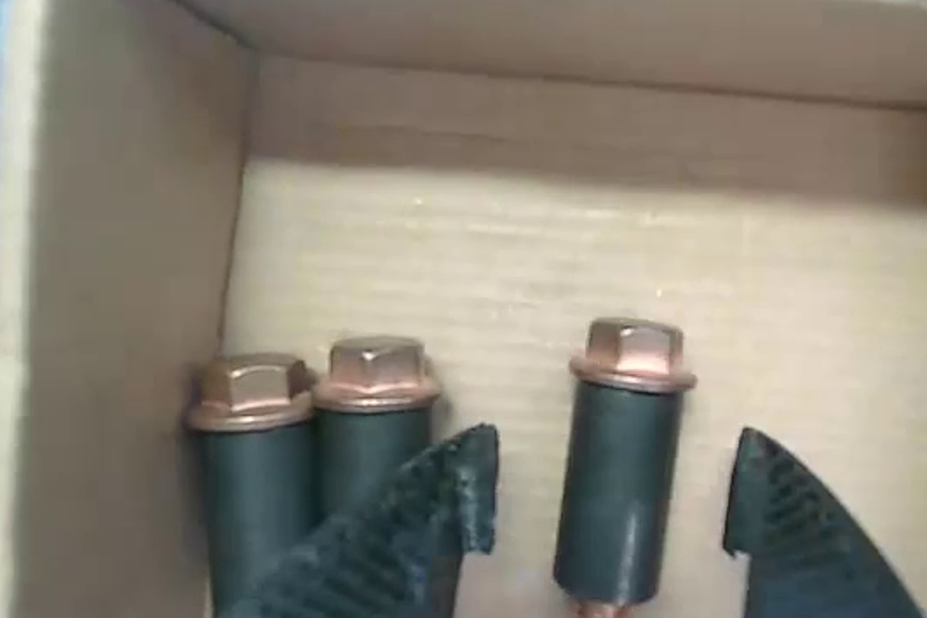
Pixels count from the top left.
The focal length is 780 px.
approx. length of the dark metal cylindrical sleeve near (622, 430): 3cm
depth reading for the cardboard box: 14cm
